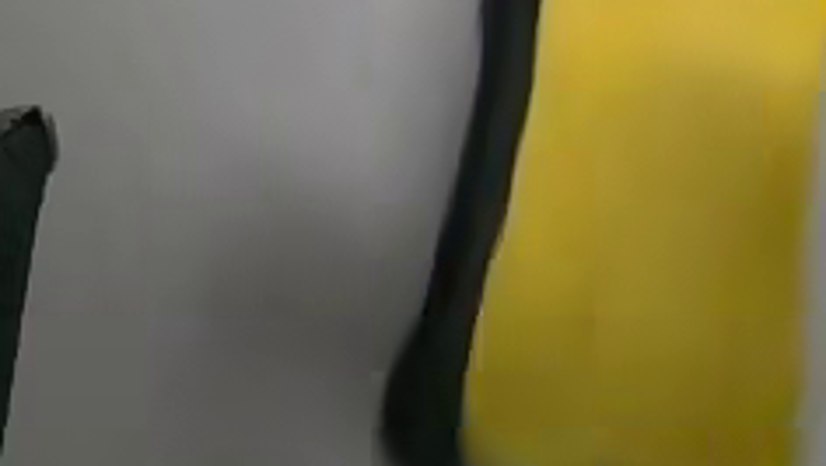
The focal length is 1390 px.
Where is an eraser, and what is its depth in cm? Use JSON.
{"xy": [656, 233], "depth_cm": 14.6}
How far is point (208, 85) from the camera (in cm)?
16.8
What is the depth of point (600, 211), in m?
0.146
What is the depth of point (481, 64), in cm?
17.1
